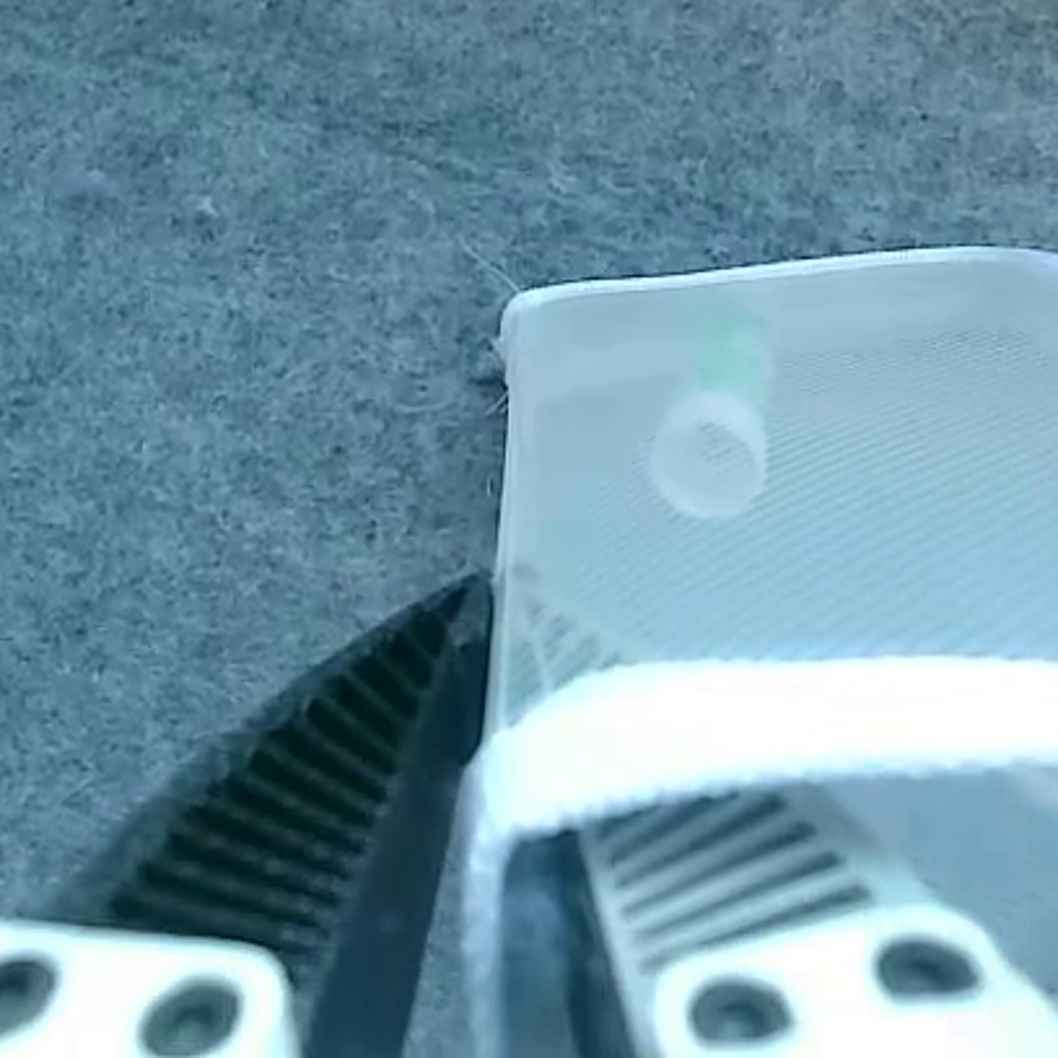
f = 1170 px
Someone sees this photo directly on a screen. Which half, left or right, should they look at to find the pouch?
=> right
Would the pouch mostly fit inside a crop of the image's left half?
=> no
